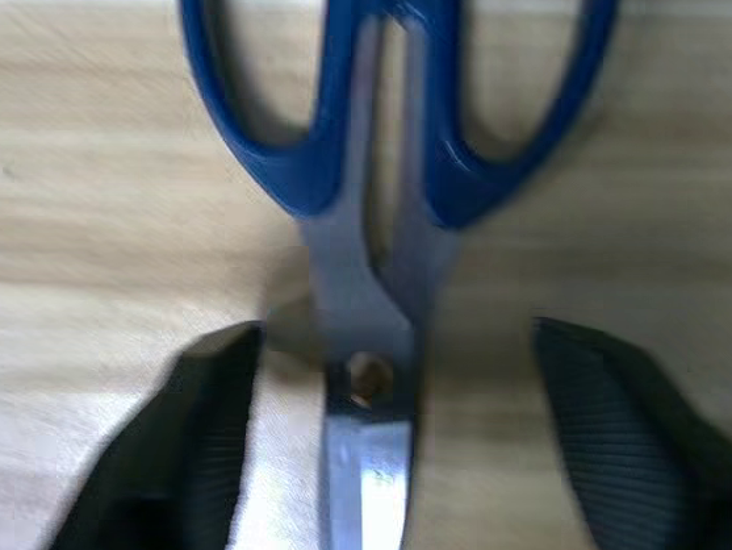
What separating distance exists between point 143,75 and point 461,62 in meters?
0.064

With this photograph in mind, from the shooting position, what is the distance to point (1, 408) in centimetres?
10.9

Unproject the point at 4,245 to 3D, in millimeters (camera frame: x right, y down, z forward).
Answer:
(-77, -6, 107)

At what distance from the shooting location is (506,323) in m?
0.103

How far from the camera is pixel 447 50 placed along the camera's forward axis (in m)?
0.099

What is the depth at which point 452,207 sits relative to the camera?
0.331 ft

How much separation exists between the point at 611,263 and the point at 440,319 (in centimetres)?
3.6

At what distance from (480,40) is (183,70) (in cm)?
6.0

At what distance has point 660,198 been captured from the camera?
0.340ft

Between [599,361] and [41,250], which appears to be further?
[41,250]

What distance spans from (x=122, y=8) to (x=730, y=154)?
0.413ft

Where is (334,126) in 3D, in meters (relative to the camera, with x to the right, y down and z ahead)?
(-0.006, -0.028, 0.099)

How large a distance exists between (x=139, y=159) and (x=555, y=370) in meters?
0.091

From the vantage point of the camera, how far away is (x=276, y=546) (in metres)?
0.107

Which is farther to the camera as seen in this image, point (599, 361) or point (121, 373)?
point (121, 373)

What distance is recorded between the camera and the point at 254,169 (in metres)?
0.099

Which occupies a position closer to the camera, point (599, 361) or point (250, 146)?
point (599, 361)

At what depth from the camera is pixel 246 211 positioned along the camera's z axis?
105 mm

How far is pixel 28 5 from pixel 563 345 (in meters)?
0.126

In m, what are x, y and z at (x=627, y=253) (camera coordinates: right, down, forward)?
(0.052, -0.004, 0.104)

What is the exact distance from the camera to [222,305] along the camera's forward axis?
107mm
